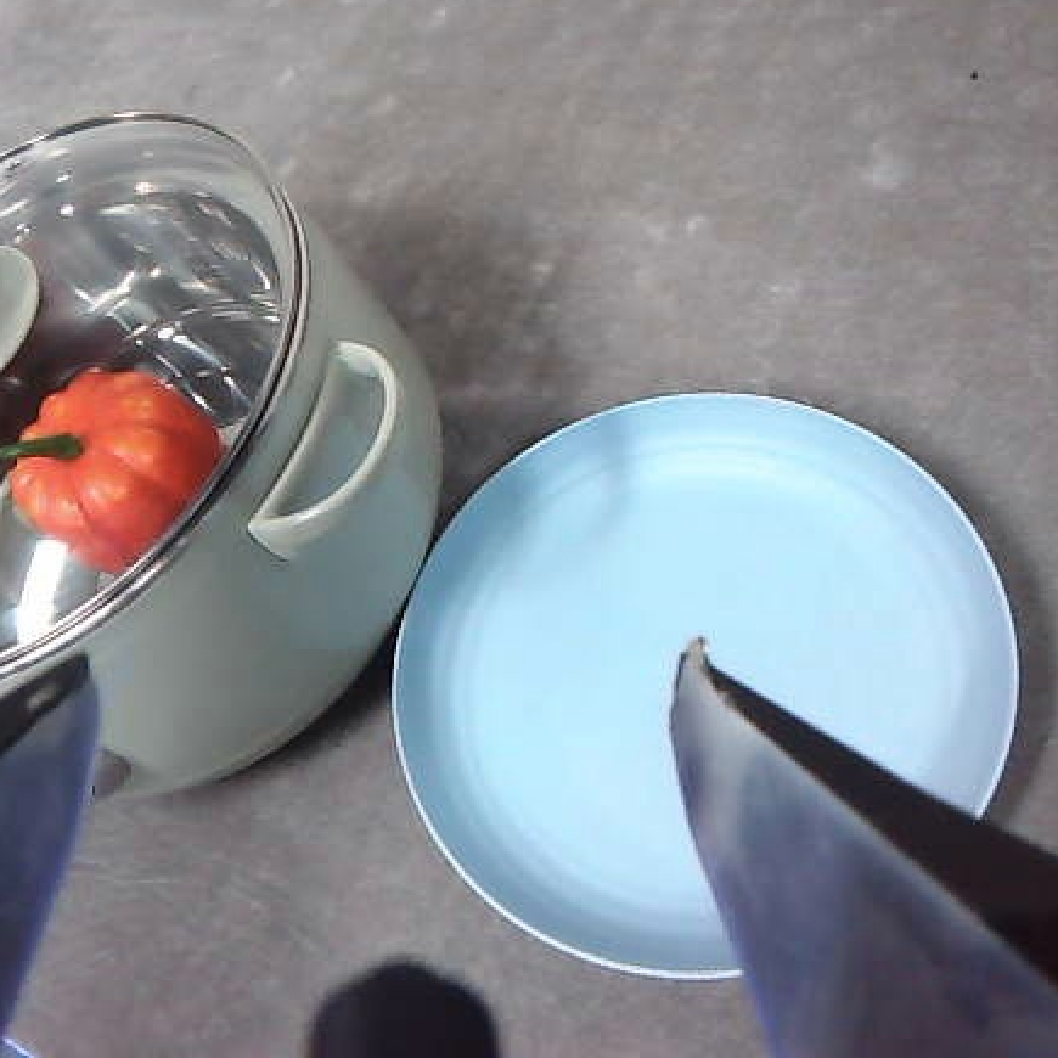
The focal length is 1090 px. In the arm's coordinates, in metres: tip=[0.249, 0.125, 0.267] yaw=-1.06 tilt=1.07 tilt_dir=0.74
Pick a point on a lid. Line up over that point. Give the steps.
Lid: at (127, 242)
Going straight down, the gripper lands at: (714, 1049)
Offset right in the picture ≈ -0.176 m
Offset up in the picture ≈ 0.300 m
Picture right, in the arm's axes = (cos(yaw), sin(yaw)) = (cos(-1.06), sin(-1.06)) = (0.489, -0.872)
Picture up, in the arm's axes = (-sin(yaw), cos(yaw)) = (0.872, 0.489)
Move = offset right · picture right + offset up · picture up = -0.176 · (0.489, -0.872) + 0.300 · (0.872, 0.489) = (0.176, 0.300) m
Goal = tip + move = (0.249, 0.125) + (0.176, 0.300) = (0.425, 0.425) m
Length of the move = √(0.176² + 0.300²) = 0.348 m
Already lined up (within 0.02 m)? 0.348 ≥ 0.02, so no
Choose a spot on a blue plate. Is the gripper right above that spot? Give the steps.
Blue plate: at (752, 524)
Going straight down, the gripper lands at: (714, 1049)
Offset right in the picture ≈ 0.045 m
Offset up in the picture ≈ 0.163 m
Picture right, in the arm's axes = (cos(yaw), sin(yaw)) = (cos(-1.06), sin(-1.06)) = (0.489, -0.872)
Picture up, in the arm's axes = (-sin(yaw), cos(yaw)) = (0.872, 0.489)
Move = offset right · picture right + offset up · picture up = 0.045 · (0.489, -0.872) + 0.163 · (0.872, 0.489) = (0.164, 0.040) m
Goal = tip + move = (0.249, 0.125) + (0.164, 0.040) = (0.413, 0.165) m
Length of the move = √(0.164² + 0.040²) = 0.169 m
Lined up (within 0.02 m)? 0.169 ≥ 0.02, so no
